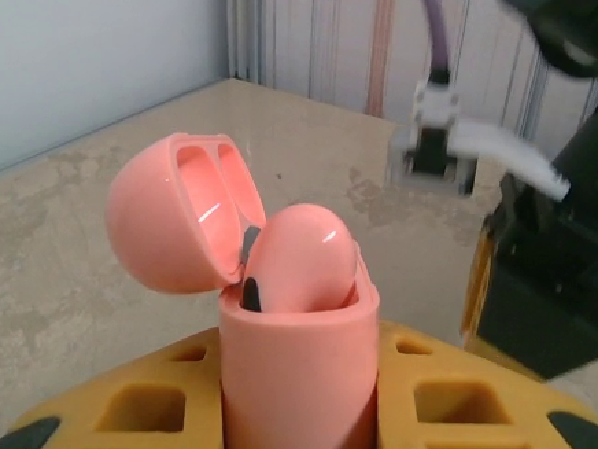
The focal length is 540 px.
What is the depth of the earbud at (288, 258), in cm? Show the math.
Real size ≈ 1.5 cm
Opposite edges: (247, 258), (357, 258)
Size in the image = 357 - 247 = 110 px
Distance from the camera = focal length × real size / size in the image = 540 × 1.5 / 110 = 7.4 cm
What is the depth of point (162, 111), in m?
0.763
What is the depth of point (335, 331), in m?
0.062
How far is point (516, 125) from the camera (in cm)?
72.5
